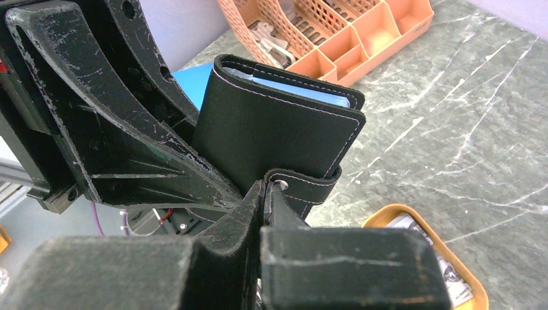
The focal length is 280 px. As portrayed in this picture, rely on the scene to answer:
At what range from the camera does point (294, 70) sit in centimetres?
54.2

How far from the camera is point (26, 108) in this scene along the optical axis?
0.11 metres

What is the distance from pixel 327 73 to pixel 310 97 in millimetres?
402

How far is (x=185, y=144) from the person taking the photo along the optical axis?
0.459ft

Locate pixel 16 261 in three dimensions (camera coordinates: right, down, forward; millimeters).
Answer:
(-587, 242, 621)

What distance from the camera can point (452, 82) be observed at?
539 mm

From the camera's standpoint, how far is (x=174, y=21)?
644mm

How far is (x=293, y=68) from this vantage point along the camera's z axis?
538 millimetres

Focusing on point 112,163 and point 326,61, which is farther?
point 326,61

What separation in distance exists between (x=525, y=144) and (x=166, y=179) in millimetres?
578

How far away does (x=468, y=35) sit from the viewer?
0.57m

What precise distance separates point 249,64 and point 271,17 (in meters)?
0.58

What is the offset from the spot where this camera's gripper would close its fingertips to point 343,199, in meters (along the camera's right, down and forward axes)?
(0.123, 0.064, 0.359)

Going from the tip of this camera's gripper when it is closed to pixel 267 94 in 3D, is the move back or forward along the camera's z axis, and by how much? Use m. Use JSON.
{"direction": "back", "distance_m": 0.031}

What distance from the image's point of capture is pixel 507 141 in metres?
0.48

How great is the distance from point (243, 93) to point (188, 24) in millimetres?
653

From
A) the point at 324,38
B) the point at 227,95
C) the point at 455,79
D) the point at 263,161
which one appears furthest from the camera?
the point at 324,38

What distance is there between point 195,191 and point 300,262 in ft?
0.43

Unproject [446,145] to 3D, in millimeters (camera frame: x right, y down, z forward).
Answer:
(302, -14, 500)

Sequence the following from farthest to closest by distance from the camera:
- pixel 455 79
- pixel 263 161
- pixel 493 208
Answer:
pixel 455 79 > pixel 493 208 > pixel 263 161

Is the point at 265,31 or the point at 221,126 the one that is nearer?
the point at 221,126

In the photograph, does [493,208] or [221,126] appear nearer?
[221,126]

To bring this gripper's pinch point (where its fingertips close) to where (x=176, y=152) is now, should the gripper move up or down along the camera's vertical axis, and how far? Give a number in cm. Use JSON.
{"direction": "up", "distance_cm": 1.9}

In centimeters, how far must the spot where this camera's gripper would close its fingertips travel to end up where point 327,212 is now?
38.0

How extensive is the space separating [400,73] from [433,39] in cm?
10.7

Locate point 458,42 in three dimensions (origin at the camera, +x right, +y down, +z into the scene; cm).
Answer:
(36.6, -22.6, 56.6)

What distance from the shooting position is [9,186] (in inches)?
27.95
